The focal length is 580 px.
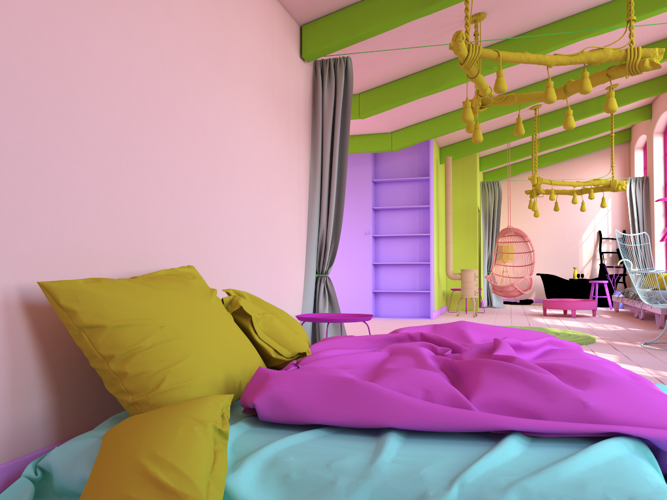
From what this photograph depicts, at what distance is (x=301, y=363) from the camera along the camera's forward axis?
2587mm

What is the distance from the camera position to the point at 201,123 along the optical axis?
3409 millimetres

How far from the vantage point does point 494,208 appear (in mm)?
12623

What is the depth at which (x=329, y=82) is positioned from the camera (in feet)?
17.4

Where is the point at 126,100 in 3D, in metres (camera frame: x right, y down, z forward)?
(-0.98, -0.74, 2.74)

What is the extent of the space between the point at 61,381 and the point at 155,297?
0.53 meters

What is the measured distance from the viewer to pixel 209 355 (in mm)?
2233

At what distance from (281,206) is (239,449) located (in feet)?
9.48

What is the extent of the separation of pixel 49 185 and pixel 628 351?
535cm

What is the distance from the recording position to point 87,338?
81.9 inches

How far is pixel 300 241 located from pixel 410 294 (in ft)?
16.7

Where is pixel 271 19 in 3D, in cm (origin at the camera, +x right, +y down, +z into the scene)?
(-47, -182, 445)

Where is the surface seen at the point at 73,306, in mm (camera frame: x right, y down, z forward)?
(-929, 178, 2067)

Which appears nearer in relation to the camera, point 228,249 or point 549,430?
point 549,430

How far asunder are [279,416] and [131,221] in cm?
129

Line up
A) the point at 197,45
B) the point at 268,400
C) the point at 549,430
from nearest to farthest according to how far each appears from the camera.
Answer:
1. the point at 549,430
2. the point at 268,400
3. the point at 197,45

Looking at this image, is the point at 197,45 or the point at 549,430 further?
the point at 197,45

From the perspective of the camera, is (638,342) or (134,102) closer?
(134,102)

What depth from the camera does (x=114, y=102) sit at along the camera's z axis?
2.66 meters

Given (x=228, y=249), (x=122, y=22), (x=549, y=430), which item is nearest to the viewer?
(x=549, y=430)

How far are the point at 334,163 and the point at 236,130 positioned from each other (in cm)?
149

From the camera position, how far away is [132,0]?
2790mm

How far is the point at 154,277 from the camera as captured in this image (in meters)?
2.53
